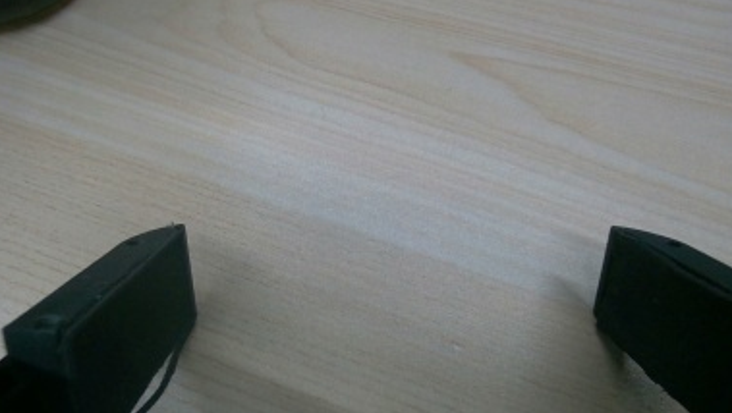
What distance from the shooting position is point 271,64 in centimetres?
13.4

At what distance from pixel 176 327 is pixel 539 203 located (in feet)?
0.299

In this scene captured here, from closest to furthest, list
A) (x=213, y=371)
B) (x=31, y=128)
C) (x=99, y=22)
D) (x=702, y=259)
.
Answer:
(x=702, y=259)
(x=213, y=371)
(x=31, y=128)
(x=99, y=22)

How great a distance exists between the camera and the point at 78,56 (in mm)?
135

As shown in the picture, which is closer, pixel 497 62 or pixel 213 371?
pixel 213 371

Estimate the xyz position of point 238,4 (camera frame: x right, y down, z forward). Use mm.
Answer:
(-45, -71, 147)

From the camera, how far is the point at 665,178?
116 millimetres

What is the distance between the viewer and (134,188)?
112 mm

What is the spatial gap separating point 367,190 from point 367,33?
61mm

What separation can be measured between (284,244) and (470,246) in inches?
1.83

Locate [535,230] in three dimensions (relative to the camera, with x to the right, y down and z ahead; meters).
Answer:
(0.043, 0.006, 0.108)

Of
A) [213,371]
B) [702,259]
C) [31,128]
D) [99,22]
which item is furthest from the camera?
[99,22]

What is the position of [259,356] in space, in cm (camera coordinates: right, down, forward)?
(-2.4, 3.3, 9.2)

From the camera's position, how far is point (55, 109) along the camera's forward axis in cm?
12.4

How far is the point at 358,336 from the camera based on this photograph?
3.72 inches

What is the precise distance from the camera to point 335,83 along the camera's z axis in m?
0.131

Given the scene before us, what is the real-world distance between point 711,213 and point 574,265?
0.139 ft

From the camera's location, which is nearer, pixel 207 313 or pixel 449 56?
pixel 207 313

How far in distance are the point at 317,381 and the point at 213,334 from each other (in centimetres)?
2.6

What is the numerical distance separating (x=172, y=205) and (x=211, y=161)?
1.6cm

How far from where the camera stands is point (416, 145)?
120 mm

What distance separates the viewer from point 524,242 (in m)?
0.107
